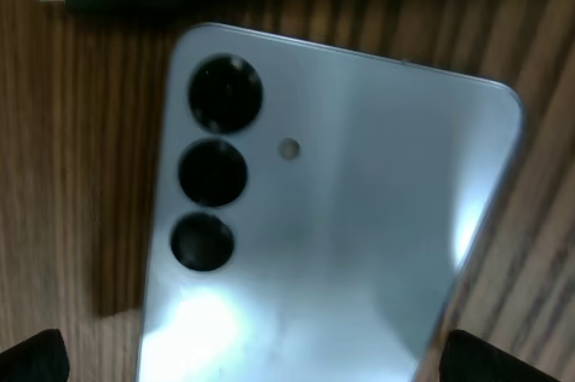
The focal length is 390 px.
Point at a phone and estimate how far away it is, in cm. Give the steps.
Pixel: (337, 149)
Edges: (153, 223), (465, 257)
Apparent size = √((465 - 153)² + (257 - 223)²) = 314 px
Actual size ≈ 7.7 cm
Distance = focal length · actual size / apparent size = 390 · 7.7 / 314 = 9.6 cm
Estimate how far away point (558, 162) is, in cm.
8.6
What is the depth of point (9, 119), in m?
0.091
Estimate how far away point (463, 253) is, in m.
0.095
